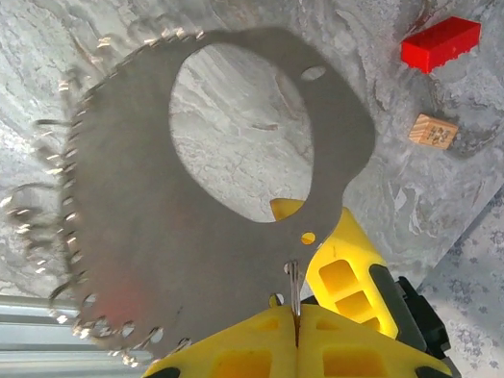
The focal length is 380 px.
Please, the length of the red block in cm? Roughly is fine.
~7 centimeters
